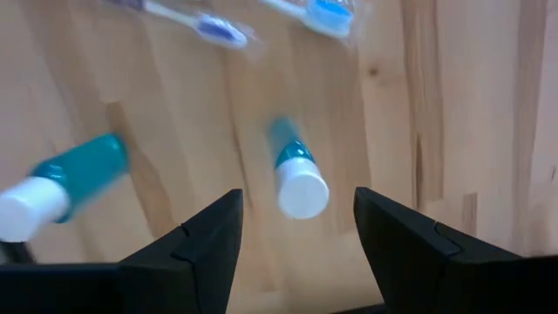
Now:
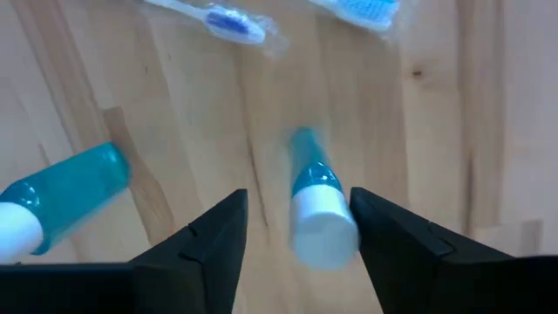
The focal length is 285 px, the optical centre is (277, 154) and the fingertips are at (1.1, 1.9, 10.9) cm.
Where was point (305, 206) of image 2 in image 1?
[287, 173]
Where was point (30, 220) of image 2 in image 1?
[59, 191]
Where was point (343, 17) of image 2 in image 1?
[310, 25]
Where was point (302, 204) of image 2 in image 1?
[284, 172]
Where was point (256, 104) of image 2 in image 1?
[240, 99]
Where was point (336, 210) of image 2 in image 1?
[312, 174]
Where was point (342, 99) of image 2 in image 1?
[311, 95]
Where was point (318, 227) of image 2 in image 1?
[299, 186]
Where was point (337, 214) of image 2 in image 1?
[314, 176]
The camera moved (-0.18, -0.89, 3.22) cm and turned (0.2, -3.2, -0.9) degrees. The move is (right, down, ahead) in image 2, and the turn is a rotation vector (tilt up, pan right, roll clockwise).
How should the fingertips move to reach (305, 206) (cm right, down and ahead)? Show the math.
In image 1: (287, 173)
Lens distortion: small
Corrected for the turn = (287, 173) rotated by (-0.2, 3.2, 0.9) degrees = (303, 174)
Disparity in y = 174 - 206 = -32 px
Pixels from centre = 174 - 154 = 20 px
Depth = (focal length × move down - pixels from centre × move ahead) / disparity = (285 × (-0.89) - 20 × 3.22) / (-32) = (-253.65 - 64.4) / (-32) = -318.05 / (-32) = 9.9 cm
Right of the camera = (x - centre x) × depth / focal length = (305 - 277) × 9.9 / 285 = 1.0 cm
Down from the camera = (y - centre y) × depth / focal length = (206 - 154) × 9.9 / 285 = 1.8 cm
Offset = (right, down, depth) - fingertips = (1.0, 1.8, 9.9) - (1.1, 1.9, 10.9) = (-0.1, -0.1, -1.0) cm
Between the fingers? yes
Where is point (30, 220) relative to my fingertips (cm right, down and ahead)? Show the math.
In image 1: (59, 191)
Lens distortion: small
Corrected for the turn = (59, 191) rotated by (-0.2, 3.2, 0.9) degrees = (83, 187)
Disparity in x = 83 - 30 = 53 px
Pixels from centre = 83 - 277 = -194 px
Depth = (focal length × move right - pixels from centre × move ahead) / disparity = (285 × (-0.18) - (-194) × 3.22) / 53 = (-51.3 - (-624.68)) / 53 = 573.38 / 53 = 10.8 cm
Right of the camera = (x - centre x) × depth / focal length = (30 - 277) × 10.8 / 285 = -9.4 cm
Down from the camera = (y - centre y) × depth / focal length = (220 - 154) × 10.8 / 285 = 2.5 cm
Offset = (right, down, depth) - fingertips = (-9.4, 2.5, 10.8) - (1.1, 1.9, 10.9) = (-10.5, 0.6, -0.1) cm
Between the fingers? no
